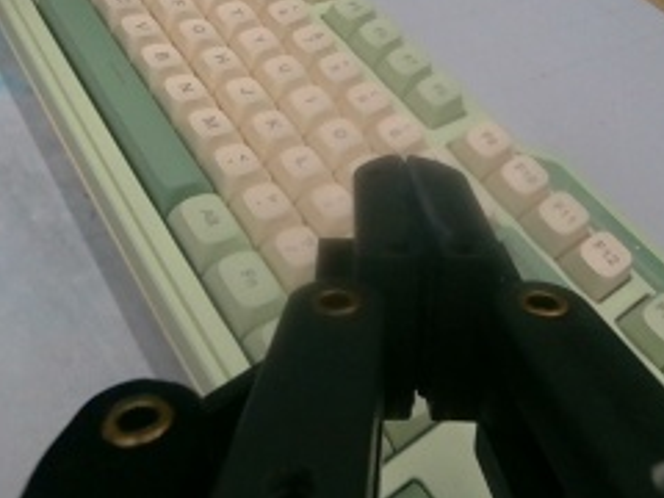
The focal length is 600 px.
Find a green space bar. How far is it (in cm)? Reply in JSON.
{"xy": [156, 150], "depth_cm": 19.2}
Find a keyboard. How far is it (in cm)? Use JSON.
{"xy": [228, 76], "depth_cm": 22.3}
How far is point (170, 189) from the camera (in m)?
0.184
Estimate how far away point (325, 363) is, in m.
0.063
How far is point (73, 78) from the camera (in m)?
0.214
